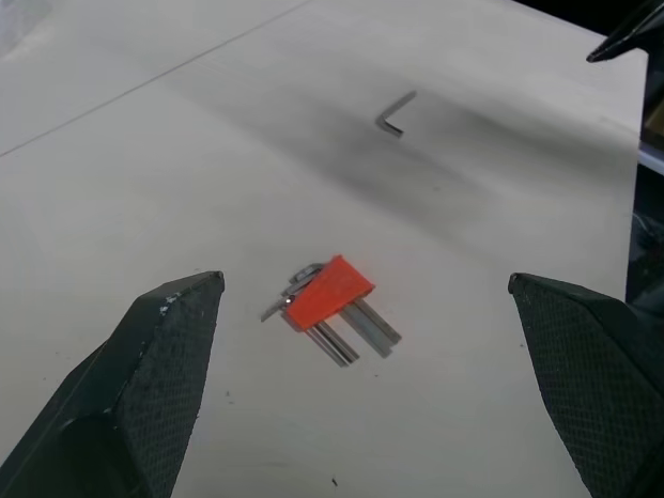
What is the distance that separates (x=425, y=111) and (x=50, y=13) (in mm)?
355

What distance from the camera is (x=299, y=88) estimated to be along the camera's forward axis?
0.369m

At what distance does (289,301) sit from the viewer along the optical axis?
23.2 cm

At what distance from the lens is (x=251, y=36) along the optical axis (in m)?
0.414

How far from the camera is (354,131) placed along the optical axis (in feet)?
1.118

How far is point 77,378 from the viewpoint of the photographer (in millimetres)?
60

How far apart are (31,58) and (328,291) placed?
1.040 ft

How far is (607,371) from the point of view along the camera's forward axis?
0.067 meters

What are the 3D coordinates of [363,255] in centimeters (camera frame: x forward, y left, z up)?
(26.2, -1.9, -0.4)

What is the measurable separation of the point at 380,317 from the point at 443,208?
0.105m

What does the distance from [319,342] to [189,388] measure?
14.7 cm

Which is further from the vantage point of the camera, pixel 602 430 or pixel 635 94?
pixel 635 94

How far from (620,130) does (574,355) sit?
456mm

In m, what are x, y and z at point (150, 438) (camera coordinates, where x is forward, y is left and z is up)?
(0.063, 0.027, -0.029)

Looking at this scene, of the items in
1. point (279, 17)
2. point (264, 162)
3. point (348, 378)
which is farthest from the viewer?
point (279, 17)

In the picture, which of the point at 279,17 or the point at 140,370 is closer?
the point at 140,370

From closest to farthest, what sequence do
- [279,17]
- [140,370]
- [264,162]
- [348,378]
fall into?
[140,370], [348,378], [264,162], [279,17]

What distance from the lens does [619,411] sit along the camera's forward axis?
0.065 m

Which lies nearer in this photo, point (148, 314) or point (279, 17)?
point (148, 314)

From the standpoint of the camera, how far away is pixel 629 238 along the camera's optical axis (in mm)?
322

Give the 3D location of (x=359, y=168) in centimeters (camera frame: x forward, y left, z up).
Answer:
(31.3, -2.1, 5.9)

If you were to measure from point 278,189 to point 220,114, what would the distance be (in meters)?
0.091

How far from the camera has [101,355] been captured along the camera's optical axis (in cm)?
6.4
